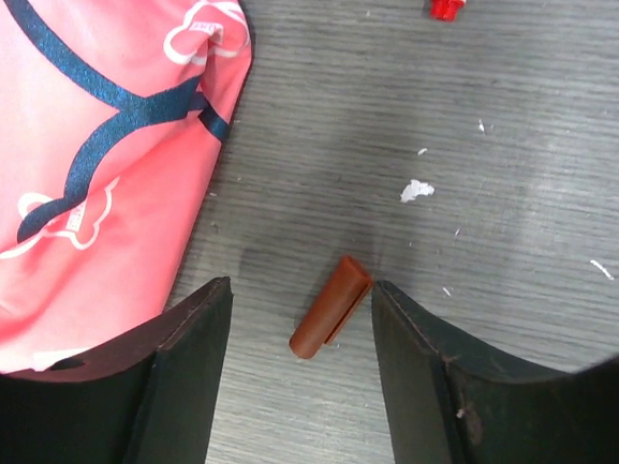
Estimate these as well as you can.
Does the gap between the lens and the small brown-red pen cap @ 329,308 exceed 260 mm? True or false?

false

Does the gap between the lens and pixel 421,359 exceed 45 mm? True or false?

true

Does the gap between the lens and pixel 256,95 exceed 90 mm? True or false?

true

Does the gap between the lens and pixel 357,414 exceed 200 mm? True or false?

false

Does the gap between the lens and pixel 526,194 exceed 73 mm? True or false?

true

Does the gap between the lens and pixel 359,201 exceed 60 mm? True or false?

true

